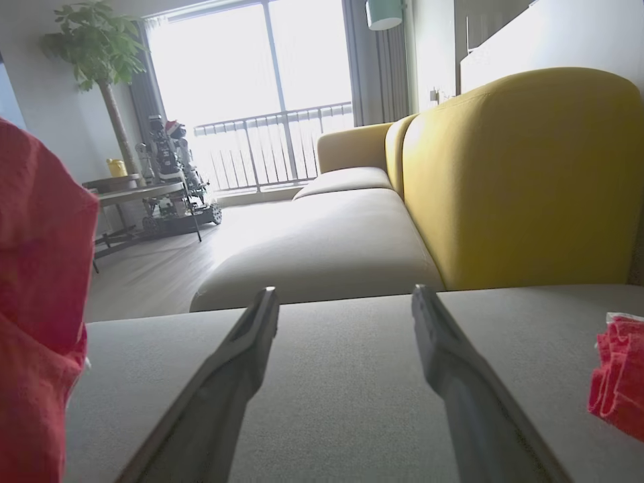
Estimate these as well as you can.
In terms of distance to the camera, between the surface at (288, 349) and the surface at (562, 274) the larger belongs to the surface at (562, 274).
In terms of distance to the camera, between the surface at (633, 149) and the surface at (141, 186) the larger belongs to the surface at (141, 186).
In terms of distance to the camera, between the surface at (626, 105) and the surface at (330, 115) the larger belongs to the surface at (330, 115).
The segment joining the surface at (626, 105) and the surface at (288, 349) has a length of 62.4 cm.
